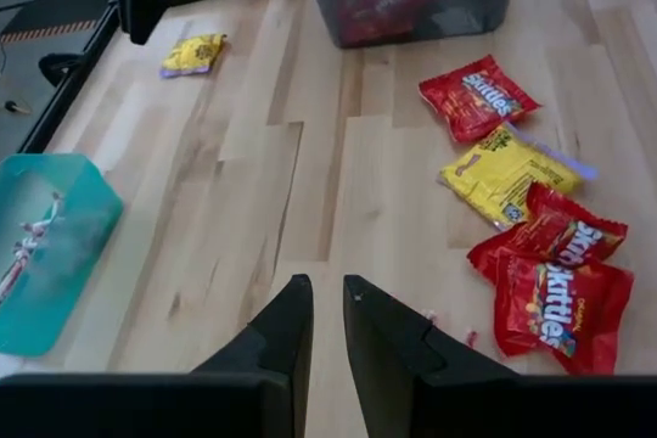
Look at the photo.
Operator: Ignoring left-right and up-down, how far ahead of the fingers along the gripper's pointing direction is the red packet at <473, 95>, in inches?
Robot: About 10.4in along the axis.
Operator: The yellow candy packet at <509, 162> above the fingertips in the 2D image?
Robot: Yes.
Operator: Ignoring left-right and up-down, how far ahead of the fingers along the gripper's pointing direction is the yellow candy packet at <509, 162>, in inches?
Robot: About 7.4in along the axis.
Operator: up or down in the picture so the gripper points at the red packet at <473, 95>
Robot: Direction: up.
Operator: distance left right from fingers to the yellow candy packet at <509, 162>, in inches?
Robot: About 5.8in to the right, I think.
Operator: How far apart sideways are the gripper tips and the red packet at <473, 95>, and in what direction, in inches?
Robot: Maybe 5.8in to the right.
